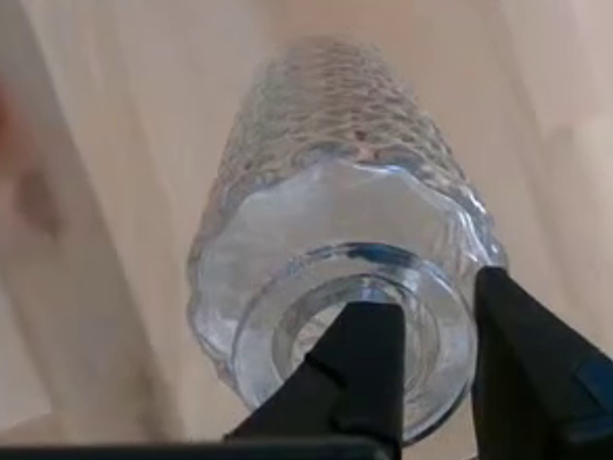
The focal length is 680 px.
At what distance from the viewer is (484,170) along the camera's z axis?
0.989 feet

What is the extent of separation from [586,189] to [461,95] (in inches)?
4.04

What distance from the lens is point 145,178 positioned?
295 mm

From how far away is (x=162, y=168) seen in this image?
29.5 cm

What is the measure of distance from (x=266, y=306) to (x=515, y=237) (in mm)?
225

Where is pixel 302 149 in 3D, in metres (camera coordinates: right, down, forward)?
(0.000, -0.013, 0.112)

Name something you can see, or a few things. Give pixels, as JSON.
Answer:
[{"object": "clear textured vase", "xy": [350, 237]}]

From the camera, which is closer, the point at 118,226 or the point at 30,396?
the point at 118,226

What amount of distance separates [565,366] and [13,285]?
320 millimetres

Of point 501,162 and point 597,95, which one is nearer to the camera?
point 501,162

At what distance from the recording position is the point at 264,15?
11.39 inches

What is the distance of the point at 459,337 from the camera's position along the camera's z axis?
0.277 feet

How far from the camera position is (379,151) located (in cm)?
11.0

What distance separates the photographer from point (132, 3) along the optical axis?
28.6 centimetres

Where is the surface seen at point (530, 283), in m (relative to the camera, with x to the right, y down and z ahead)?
(0.104, 0.025, 0.308)

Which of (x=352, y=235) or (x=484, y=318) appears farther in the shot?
(x=352, y=235)

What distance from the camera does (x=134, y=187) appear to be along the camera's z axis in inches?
11.63

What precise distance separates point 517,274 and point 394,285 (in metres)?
0.224
